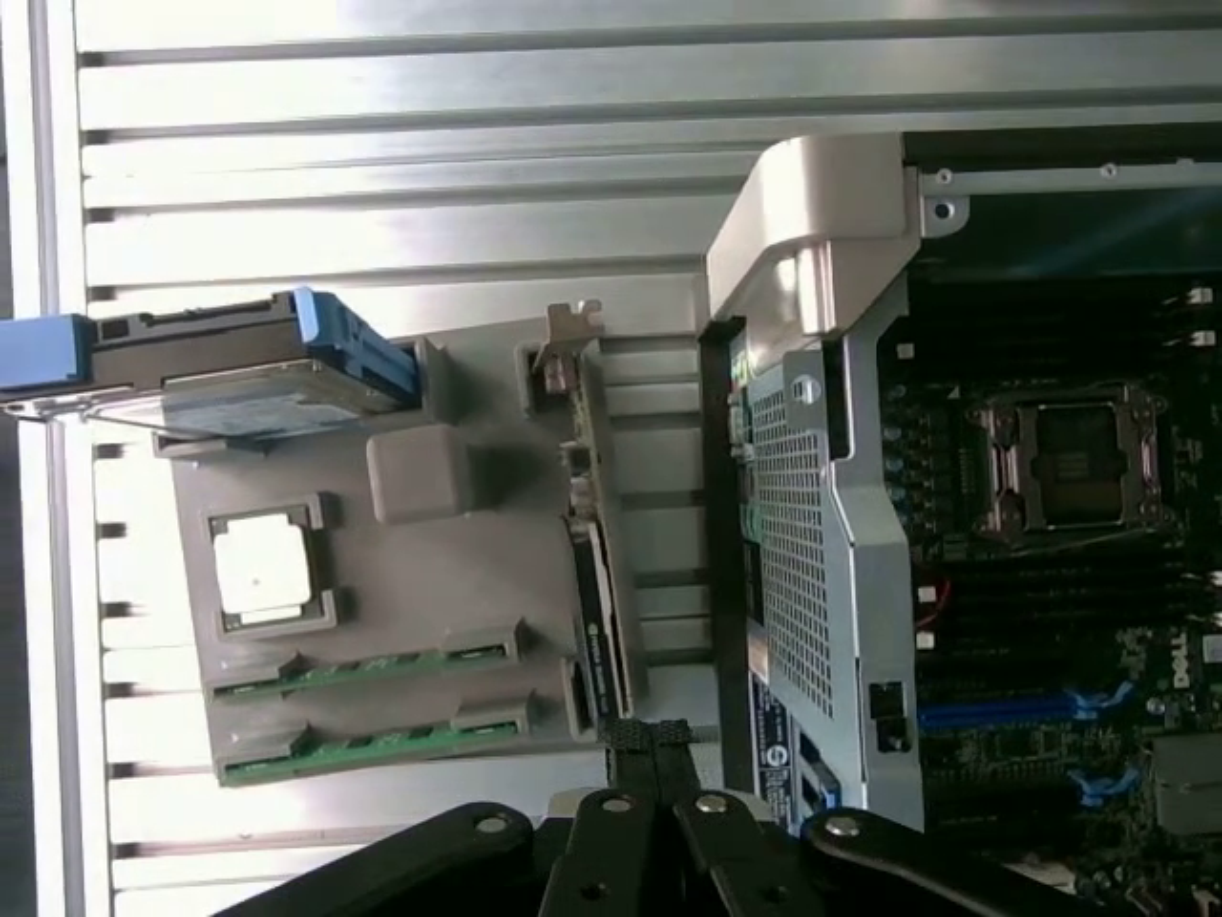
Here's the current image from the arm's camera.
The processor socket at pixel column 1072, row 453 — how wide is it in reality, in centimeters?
8.3
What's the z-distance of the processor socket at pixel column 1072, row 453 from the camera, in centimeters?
36.4
